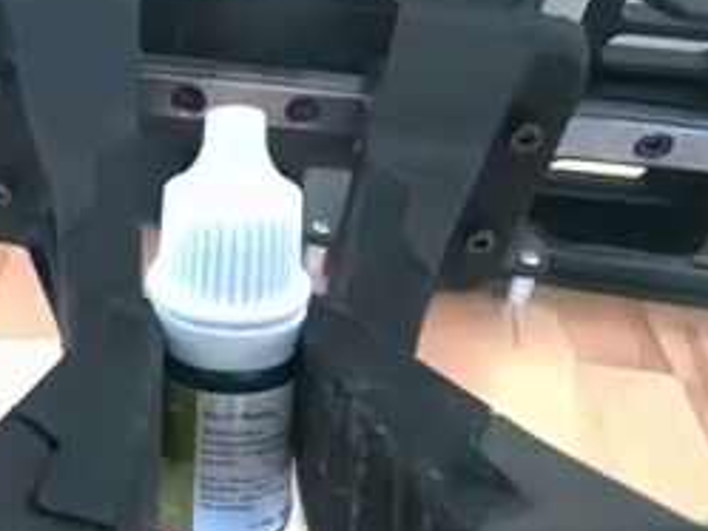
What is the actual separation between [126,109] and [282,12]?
0.039 m

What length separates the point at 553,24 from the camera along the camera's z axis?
143mm

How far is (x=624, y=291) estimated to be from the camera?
1.732ft

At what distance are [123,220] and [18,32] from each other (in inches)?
1.33

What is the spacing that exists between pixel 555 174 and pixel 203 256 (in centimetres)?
11.8

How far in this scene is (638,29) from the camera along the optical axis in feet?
0.554

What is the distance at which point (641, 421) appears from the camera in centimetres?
45.3

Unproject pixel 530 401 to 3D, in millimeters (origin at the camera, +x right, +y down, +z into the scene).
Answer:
(75, 60, 448)

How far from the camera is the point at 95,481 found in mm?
64

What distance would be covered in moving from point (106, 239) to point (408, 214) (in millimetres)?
42

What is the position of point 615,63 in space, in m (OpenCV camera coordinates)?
(0.045, -0.036, 0.175)

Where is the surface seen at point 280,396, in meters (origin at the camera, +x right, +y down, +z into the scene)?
(-0.008, 0.014, 0.098)

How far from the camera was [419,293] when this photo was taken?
127mm

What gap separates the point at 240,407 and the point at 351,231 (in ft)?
0.133

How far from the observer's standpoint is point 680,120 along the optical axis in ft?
0.570

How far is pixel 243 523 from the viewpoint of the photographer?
0.337 ft

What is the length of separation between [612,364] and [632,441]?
4.9cm

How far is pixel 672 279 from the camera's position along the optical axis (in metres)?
0.530
